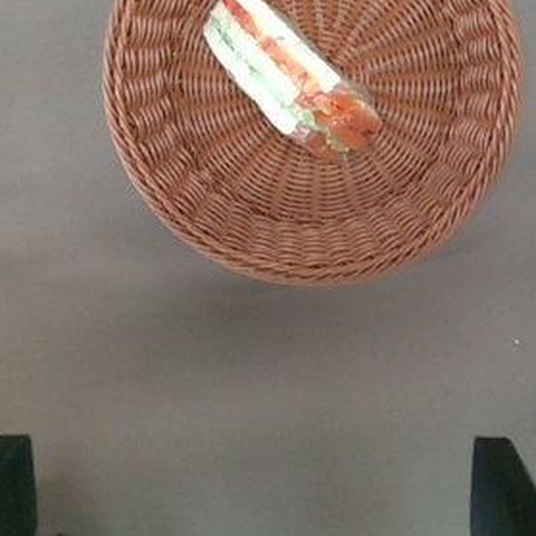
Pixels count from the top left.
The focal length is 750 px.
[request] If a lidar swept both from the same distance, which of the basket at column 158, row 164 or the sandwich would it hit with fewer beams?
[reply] the sandwich
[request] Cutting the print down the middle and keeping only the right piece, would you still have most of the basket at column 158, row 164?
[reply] no
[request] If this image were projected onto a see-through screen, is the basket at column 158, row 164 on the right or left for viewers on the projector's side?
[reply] left
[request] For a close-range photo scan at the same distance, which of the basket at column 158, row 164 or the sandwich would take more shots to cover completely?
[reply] the basket
